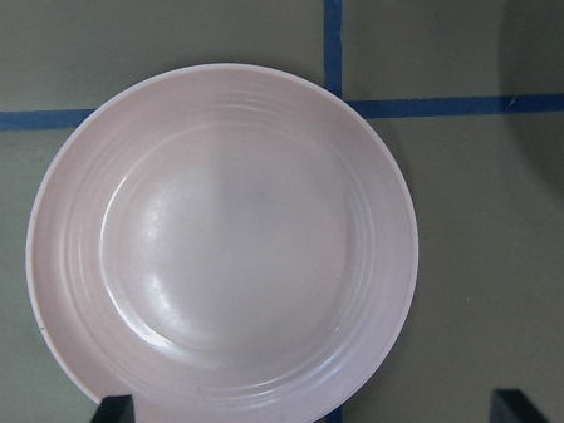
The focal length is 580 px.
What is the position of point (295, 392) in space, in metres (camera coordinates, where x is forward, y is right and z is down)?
(0.330, 0.008, 0.101)

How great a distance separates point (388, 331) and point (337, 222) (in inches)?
2.59

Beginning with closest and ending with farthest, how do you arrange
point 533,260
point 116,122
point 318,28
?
point 116,122 < point 318,28 < point 533,260

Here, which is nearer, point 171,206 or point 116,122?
point 116,122

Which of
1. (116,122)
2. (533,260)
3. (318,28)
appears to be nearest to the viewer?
(116,122)

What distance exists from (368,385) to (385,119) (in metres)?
0.157

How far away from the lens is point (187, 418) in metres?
0.320

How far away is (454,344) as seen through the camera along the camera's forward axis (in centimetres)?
35.1

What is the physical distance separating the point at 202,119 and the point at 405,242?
0.414ft

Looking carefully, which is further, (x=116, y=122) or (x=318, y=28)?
(x=318, y=28)

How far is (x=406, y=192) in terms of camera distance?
0.305 meters

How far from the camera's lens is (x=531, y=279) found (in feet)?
1.143

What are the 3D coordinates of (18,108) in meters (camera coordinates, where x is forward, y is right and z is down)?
(0.300, -0.138, -0.054)

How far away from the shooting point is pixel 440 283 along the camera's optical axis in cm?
34.3

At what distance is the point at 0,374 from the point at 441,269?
0.843ft

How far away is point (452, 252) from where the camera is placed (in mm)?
341

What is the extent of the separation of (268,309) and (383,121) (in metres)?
0.124

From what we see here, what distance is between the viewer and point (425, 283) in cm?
34.3

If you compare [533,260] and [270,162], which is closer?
[270,162]

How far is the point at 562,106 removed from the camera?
1.088ft

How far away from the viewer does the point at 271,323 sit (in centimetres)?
33.6

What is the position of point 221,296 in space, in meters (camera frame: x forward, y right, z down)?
(0.329, -0.034, 0.048)

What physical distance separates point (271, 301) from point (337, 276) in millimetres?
40
